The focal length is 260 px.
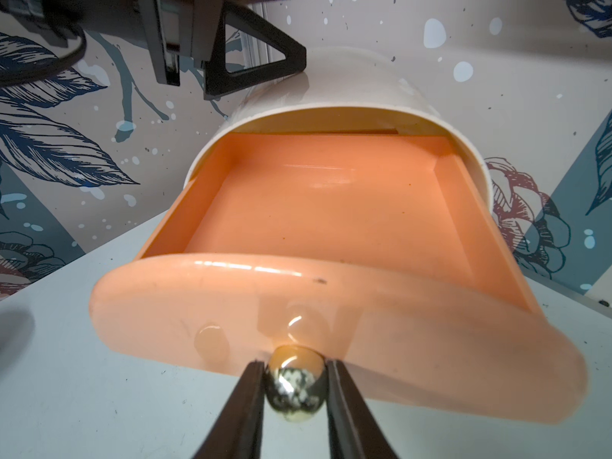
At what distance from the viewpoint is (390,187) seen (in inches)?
7.37

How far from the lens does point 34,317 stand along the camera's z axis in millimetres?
338

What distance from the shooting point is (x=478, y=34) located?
1.068ft

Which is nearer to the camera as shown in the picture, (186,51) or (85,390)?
(186,51)

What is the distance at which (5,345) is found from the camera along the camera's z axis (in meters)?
0.312

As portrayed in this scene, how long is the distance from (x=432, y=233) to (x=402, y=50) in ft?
1.124

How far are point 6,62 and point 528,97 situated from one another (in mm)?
666

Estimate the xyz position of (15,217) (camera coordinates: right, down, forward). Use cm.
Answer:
(-46.3, -1.8, 38.2)

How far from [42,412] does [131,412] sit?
3.90 inches

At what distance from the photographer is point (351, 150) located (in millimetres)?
190

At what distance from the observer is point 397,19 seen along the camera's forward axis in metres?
0.372

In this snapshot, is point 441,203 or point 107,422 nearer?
point 441,203

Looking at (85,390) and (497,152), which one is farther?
(497,152)

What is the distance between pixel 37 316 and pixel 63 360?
9.7cm

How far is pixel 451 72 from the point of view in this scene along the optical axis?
0.362 meters

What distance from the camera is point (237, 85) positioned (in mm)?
175

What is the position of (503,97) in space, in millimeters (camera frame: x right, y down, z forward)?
(250, -157, 340)
